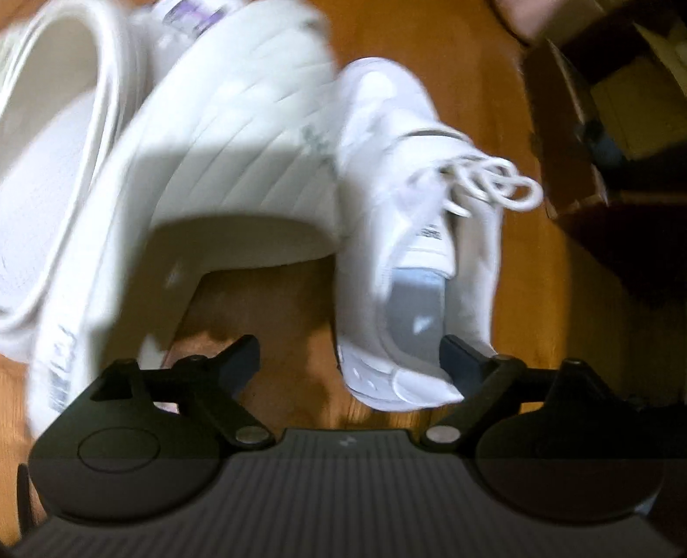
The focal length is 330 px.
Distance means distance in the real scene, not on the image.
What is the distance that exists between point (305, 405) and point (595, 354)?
40.2 cm

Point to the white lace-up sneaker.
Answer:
(412, 239)

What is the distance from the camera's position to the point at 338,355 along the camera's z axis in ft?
0.594

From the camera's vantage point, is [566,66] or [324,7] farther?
[566,66]

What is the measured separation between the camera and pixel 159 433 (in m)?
0.057

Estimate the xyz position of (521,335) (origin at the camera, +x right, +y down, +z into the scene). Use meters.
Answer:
(0.160, 0.052, 0.259)

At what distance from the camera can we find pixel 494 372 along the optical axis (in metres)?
0.086

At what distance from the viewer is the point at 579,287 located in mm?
330

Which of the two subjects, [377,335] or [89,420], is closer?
[89,420]

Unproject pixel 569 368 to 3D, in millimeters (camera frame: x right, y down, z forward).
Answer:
(69, 28, 79)

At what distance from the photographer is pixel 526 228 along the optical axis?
287 millimetres

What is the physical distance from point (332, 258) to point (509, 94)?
0.351 metres

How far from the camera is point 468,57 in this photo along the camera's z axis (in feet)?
1.023

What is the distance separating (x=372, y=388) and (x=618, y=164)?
1.129ft

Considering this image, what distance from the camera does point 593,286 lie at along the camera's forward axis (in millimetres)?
352

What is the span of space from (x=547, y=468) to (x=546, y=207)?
357 millimetres

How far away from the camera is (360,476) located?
51 millimetres

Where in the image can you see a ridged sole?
(220, 139)

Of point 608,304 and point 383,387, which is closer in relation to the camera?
point 383,387
